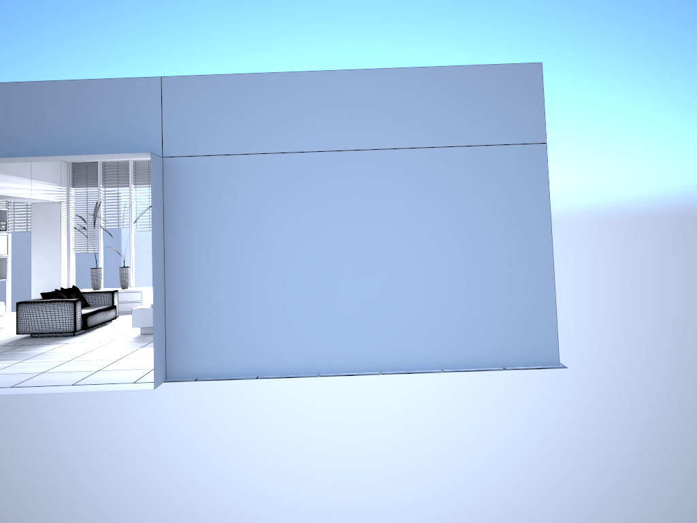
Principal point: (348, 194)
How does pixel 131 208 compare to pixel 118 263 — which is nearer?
pixel 131 208

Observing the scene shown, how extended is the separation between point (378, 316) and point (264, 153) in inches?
78.7

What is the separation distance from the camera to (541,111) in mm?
6101

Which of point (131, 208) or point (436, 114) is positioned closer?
point (436, 114)

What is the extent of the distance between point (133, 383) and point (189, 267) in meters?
1.23

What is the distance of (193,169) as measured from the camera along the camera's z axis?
6084 mm

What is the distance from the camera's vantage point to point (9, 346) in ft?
27.2

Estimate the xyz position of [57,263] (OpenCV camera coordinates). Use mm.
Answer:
(-5789, 1375, 11935)

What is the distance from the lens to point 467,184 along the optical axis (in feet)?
19.9

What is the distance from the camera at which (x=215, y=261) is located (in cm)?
602

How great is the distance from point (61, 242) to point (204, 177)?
7366mm

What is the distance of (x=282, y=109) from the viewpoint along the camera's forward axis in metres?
6.12

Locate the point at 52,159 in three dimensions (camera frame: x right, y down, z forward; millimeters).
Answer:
(-2931, -353, 5931)

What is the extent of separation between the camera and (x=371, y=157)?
239 inches

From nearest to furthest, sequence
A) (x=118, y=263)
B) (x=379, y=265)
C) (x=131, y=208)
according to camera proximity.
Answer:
(x=379, y=265), (x=131, y=208), (x=118, y=263)

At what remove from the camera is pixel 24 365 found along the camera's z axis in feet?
22.7

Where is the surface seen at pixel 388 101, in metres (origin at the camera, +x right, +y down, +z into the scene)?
(0.41, -0.95, 6.12)

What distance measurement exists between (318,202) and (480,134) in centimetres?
179

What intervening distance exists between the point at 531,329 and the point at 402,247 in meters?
1.51

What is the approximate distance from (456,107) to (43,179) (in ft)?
28.4

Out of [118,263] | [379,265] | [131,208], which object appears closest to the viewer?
[379,265]

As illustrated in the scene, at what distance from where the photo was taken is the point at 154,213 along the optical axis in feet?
18.9
